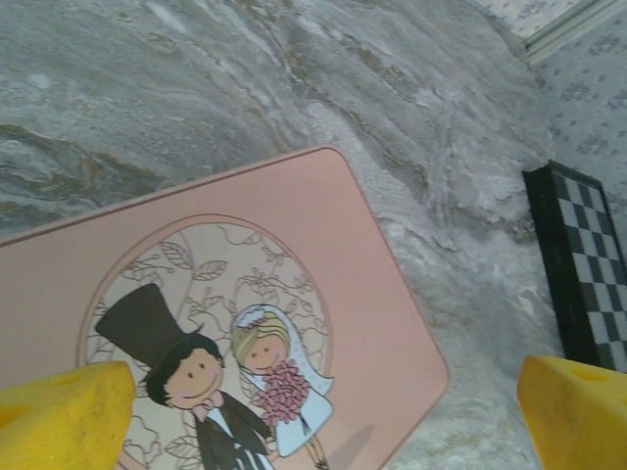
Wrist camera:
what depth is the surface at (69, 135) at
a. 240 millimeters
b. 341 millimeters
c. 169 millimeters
a

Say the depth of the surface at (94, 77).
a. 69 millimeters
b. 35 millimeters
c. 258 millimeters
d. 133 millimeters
c

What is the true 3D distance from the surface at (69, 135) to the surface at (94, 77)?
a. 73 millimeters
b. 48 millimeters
b

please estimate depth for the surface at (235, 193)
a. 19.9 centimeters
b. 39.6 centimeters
a

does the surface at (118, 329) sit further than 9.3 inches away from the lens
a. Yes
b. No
b

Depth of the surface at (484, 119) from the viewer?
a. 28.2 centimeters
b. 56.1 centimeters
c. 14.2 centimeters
b

